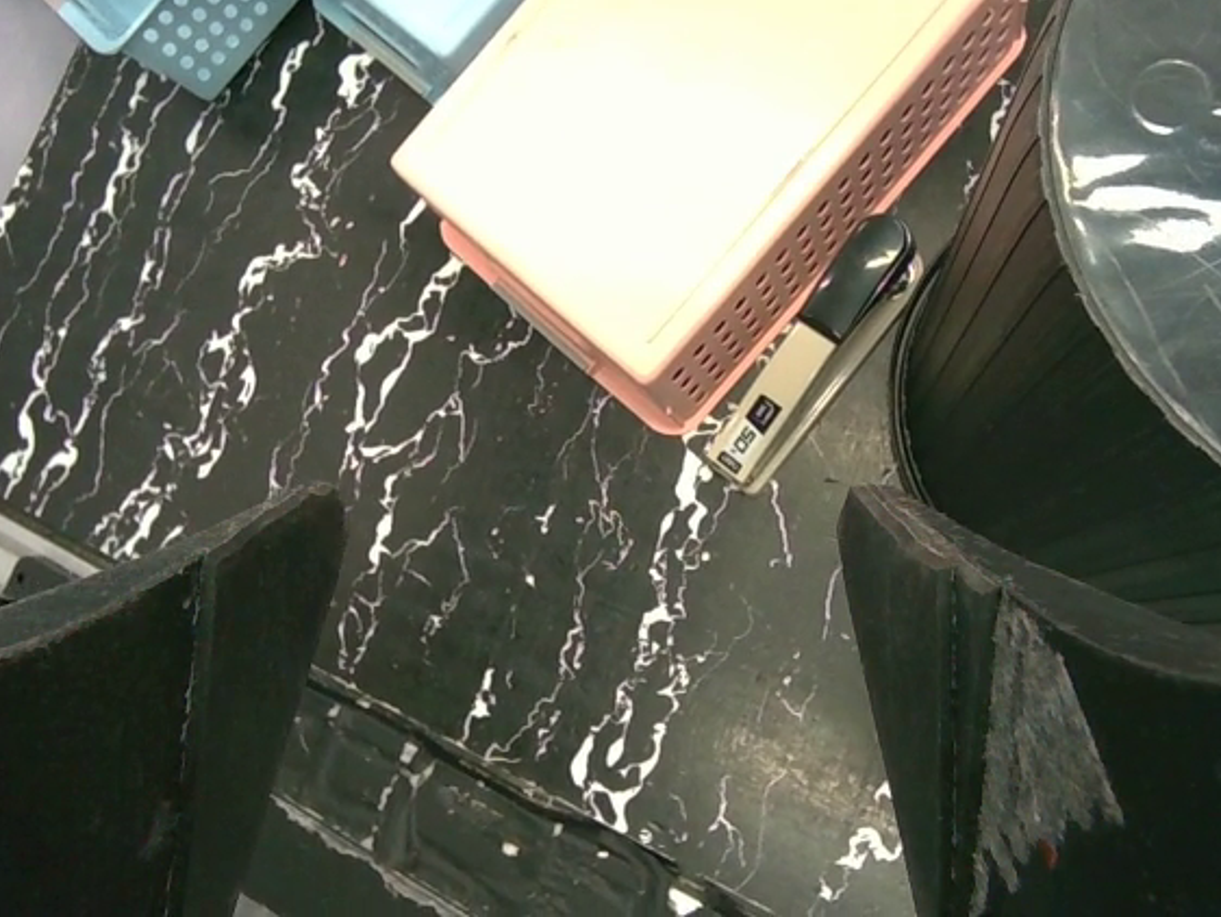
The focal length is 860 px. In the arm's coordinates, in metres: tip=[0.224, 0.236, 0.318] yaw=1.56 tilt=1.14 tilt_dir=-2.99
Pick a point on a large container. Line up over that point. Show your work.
Large container: pixel (1115, 379)
Going straight down, the gripper lands at: (796, 568)
Offset right in the picture ≈ 0.094 m
Offset up in the picture ≈ 0.024 m
Picture right, in the arm's axes = (cos(yaw), sin(yaw)) = (cos(1.56), sin(1.56)) = (0.011, 1.000)
Picture up, in the arm's axes = (-sin(yaw), cos(yaw)) = (-1.000, 0.011)
Move = offset right · picture right + offset up · picture up = 0.094 · (0.011, 1.000) + 0.024 · (-1.000, 0.011) = (-0.023, 0.094) m
Target = tip + move = (0.224, 0.236) + (-0.023, 0.094) = (0.201, 0.330) m
Distance to move = √((-0.023)² + 0.094²) = 0.097 m
Already lined up (within 0.02 m)? 0.097 ≥ 0.02, so no
